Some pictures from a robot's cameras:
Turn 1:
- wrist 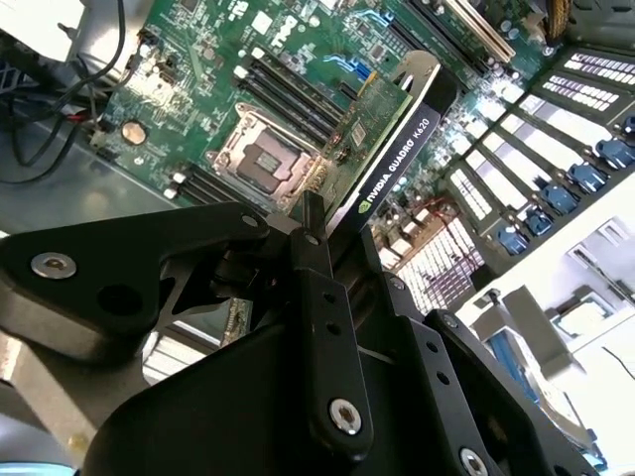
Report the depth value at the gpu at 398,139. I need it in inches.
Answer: 4.7
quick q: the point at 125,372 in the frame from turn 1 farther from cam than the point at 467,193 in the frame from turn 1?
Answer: no
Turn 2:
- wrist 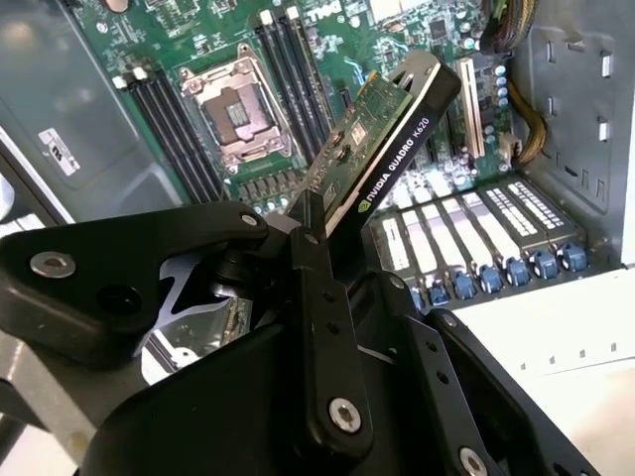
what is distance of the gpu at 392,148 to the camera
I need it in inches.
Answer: 5.1
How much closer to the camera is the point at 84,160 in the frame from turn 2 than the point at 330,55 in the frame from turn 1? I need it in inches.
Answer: 1.7
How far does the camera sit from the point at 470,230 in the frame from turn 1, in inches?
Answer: 13.0
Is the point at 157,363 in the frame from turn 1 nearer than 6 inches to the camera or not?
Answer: no
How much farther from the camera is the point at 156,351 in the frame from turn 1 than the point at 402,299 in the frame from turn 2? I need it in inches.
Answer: 6.9
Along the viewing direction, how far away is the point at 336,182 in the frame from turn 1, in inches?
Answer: 5.6
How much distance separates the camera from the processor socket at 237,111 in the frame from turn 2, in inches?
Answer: 13.7
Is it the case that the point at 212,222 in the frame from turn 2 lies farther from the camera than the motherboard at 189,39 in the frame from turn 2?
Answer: no
